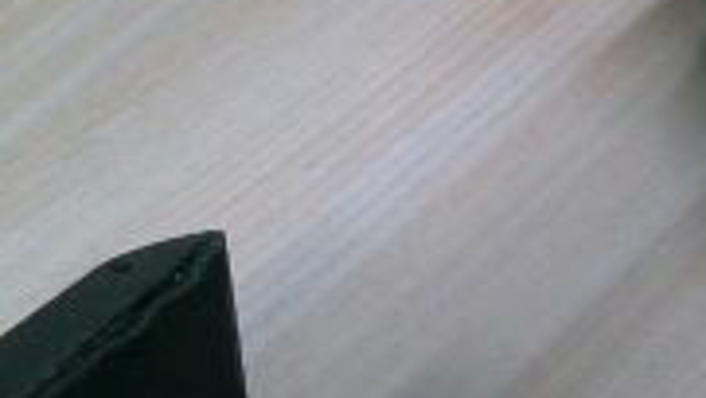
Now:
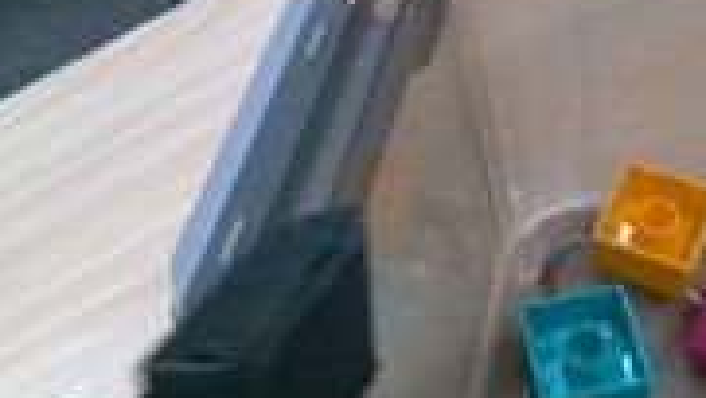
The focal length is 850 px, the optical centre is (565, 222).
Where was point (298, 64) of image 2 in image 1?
out of view
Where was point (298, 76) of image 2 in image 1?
out of view
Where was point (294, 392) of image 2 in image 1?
on the gripper
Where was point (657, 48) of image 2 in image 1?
out of view
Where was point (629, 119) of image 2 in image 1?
out of view
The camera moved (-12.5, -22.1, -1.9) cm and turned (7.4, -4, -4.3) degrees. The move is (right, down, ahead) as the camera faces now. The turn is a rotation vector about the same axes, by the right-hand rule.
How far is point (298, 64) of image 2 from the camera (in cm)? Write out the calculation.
Same point in image 1: out of view, so can't triangulate
Estimated depth ≈ 18.1 cm
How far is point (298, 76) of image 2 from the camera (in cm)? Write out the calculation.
Same point in image 1: out of view, so can't triangulate
Estimated depth ≈ 17.9 cm
